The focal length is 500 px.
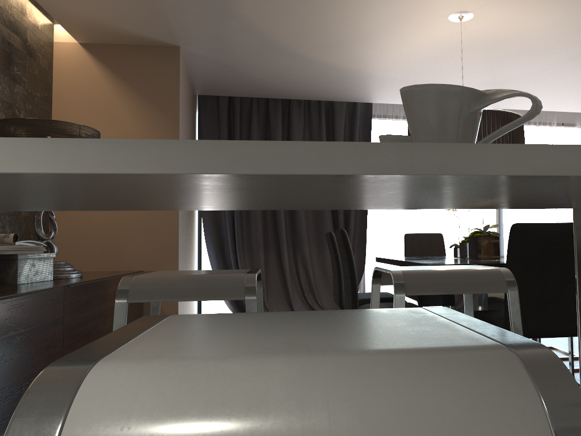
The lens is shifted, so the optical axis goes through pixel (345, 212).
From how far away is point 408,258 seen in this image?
12.6 ft

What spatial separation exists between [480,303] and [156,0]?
9.50 feet

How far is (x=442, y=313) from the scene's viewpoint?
526 mm

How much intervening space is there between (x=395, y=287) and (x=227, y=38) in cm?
322

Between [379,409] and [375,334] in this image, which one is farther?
[375,334]

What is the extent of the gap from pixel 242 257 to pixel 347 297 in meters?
2.79

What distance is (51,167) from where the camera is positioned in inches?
22.4

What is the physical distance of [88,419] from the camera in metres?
0.28

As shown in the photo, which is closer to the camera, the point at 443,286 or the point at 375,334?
the point at 375,334

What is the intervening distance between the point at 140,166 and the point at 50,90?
13.1 feet

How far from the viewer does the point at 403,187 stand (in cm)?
75

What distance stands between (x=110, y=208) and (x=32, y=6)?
3.41 metres

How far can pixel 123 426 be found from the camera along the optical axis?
0.92 ft

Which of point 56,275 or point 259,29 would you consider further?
point 259,29

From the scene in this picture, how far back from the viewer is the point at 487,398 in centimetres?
31

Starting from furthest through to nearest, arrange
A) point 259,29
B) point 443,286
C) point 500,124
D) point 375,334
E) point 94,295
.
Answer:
point 259,29 → point 500,124 → point 94,295 → point 443,286 → point 375,334

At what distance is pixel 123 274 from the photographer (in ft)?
11.2

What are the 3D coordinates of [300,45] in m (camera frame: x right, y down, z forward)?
(-0.36, -1.37, 4.08)

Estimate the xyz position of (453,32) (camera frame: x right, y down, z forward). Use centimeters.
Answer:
(84, -140, 386)

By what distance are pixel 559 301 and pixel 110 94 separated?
3568 mm

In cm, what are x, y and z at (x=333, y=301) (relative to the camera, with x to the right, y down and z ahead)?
(-14, 103, 585)

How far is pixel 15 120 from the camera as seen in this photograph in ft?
9.39

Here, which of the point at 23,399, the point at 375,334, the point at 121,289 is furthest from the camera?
the point at 121,289
